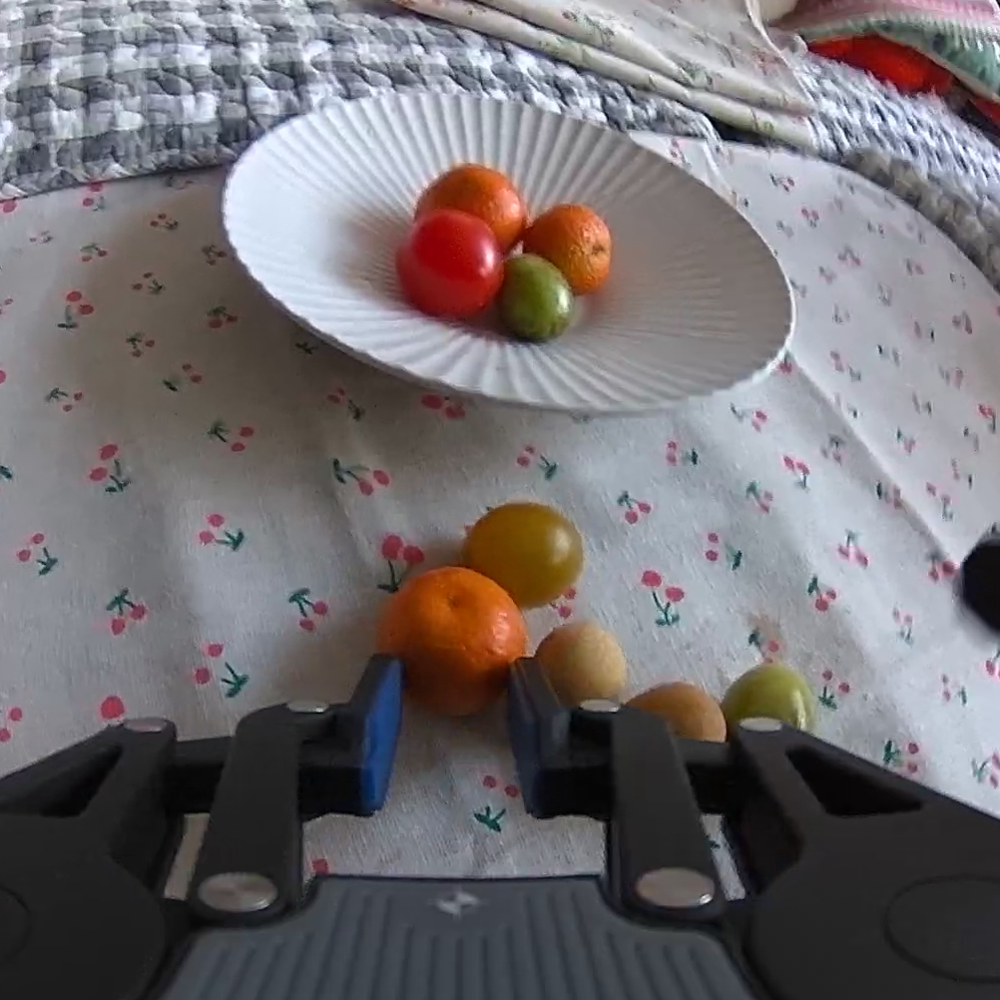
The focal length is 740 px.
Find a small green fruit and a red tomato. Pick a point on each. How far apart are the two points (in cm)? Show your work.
Small green fruit: pixel (537, 297), depth ≈ 25.4 cm
Red tomato: pixel (449, 264), depth ≈ 24.4 cm
Gap in the image plane ≈ 3.2 cm
Depth gap = 25.4 - 24.4 = 1.0 cm
Straight-line distance = √(gap in the image plane² + depth gap²) = √(3.2² + 1.0²) = 3.4 cm
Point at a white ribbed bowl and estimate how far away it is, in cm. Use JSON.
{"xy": [665, 297], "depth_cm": 28.1}
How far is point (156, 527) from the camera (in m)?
0.195
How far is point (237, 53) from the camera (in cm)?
31.1
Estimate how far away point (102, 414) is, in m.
0.216
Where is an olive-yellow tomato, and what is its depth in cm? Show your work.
Location: (525, 554)
Edges: (482, 517), (574, 585)
Size in pixels = √((574 - 482)² + (585 - 517)²) = 114 px
True size ≈ 3.0 cm
Distance = focal length × true size / size in pixels = 740 × 3.0 / 114 = 19.5 cm
